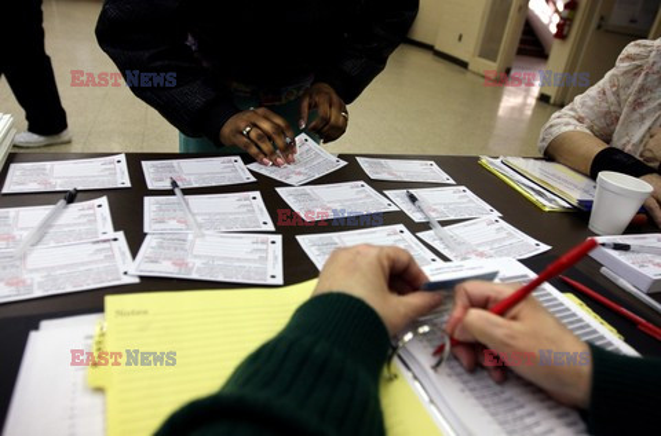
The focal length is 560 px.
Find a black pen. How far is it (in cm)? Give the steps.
Location: (44, 223)
Endpoints: (14, 256), (76, 190)
Span in the image = sqrt((76 - 14)^2 + (256 - 190)^2) = 91 px
Physical span: about 8.5 cm
Depth = focal length * physical span / span in the image = 560 * 8.5 / 91 = 52.3 cm
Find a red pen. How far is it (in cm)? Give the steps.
Location: (537, 281)
Endpoints: (434, 355), (595, 240)
Span in the image = sqrt((595 - 434)^2 + (355 - 240)^2) = 198 px
Physical span: about 13.9 cm
Depth = focal length * physical span / span in the image = 560 * 13.9 / 198 = 39.3 cm
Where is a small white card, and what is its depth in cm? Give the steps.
Location: (212, 257)
Endpoints: (137, 256), (281, 260)
Span in the image = sqrt((281 - 137)^2 + (260 - 256)^2) = 144 px
Physical span: about 13.7 cm
Depth = focal length * physical span / span in the image = 560 * 13.7 / 144 = 53.3 cm
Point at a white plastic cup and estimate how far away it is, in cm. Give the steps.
Location: (616, 202)
Endpoints: (596, 233), (632, 178)
Span in the image = sqrt((632 - 596)^2 + (233 - 178)^2) = 66 px
Physical span: about 7.9 cm
Depth = focal length * physical span / span in the image = 560 * 7.9 / 66 = 67.0 cm
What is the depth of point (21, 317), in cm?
43.7
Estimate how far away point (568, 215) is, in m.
0.72
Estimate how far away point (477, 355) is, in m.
0.43
